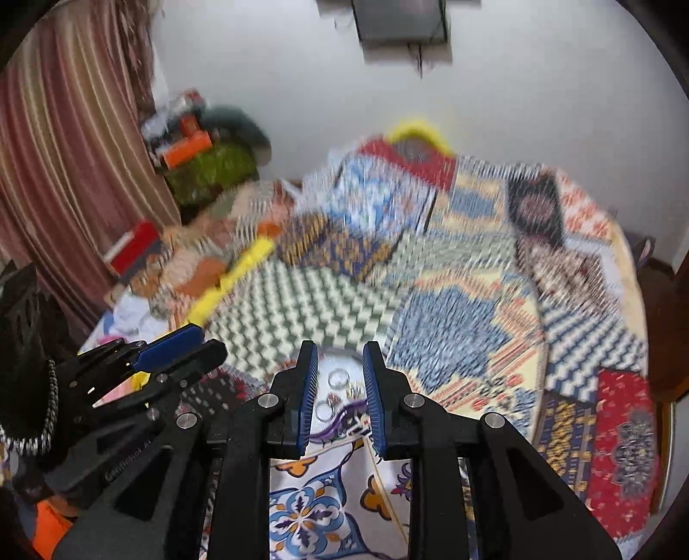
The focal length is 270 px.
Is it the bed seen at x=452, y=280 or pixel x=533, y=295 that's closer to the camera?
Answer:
Pixel x=533, y=295.
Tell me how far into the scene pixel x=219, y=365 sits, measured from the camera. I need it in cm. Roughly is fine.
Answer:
It's 15 cm away.
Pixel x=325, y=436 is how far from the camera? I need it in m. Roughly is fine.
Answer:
Around 0.22 m.
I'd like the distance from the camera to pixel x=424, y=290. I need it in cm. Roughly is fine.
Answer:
That's 32 cm.
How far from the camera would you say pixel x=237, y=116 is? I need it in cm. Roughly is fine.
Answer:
About 122 cm from the camera.
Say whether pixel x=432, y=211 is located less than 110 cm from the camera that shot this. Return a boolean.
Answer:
true
